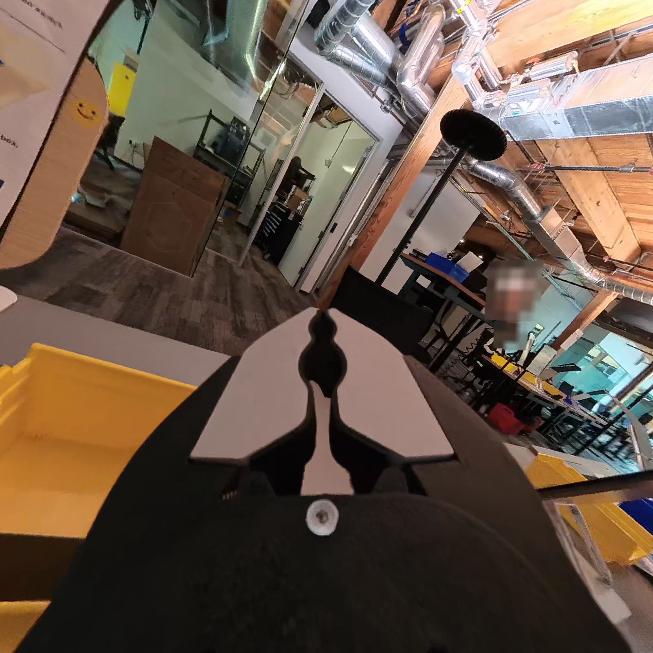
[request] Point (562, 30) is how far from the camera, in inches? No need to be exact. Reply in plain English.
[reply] The z-distance from the camera to point (562, 30) is 71 inches.
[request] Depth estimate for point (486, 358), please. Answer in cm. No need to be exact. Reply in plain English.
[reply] The range from the camera to point (486, 358) is 385 centimeters.
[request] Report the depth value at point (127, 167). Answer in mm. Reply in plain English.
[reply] Point (127, 167) has a depth from the camera of 4881 millimeters.
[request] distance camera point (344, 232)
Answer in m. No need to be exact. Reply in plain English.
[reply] From the lens, point (344, 232) is about 4.20 meters away.
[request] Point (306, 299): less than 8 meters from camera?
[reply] yep
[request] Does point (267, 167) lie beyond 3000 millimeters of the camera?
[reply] yep
